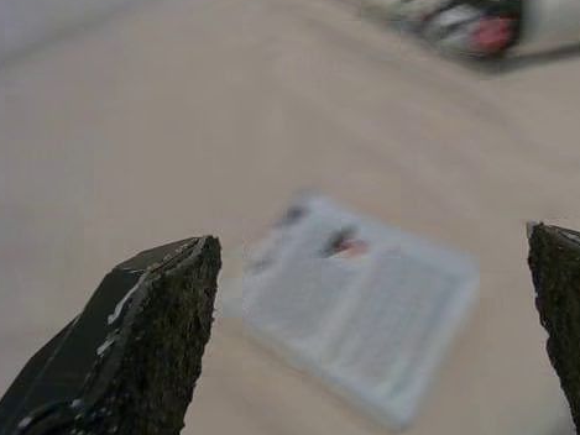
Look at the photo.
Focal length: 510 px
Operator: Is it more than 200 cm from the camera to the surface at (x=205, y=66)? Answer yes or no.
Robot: No
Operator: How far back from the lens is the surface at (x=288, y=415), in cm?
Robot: 43.9 cm
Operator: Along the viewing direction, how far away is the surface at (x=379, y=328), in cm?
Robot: 46.3 cm
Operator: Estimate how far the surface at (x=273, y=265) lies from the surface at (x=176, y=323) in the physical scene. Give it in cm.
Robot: 44.2 cm
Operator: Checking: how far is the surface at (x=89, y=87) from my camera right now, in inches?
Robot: 32.9 in
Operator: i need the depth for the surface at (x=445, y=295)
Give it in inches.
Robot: 18.4 in
